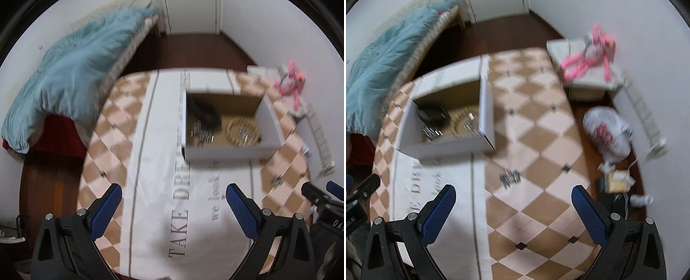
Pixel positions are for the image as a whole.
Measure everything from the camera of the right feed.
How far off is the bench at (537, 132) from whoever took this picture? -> Approximately 25.2 centimeters
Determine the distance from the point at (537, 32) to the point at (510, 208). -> Approximately 167.7 centimeters
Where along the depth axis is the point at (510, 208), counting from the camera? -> Approximately 20.4 centimeters
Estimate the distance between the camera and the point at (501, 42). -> Approximately 118.7 centimeters
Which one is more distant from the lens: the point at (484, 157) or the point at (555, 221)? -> The point at (484, 157)
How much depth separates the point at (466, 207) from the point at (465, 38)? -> Approximately 113.9 centimeters
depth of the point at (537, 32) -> Approximately 123.4 centimeters
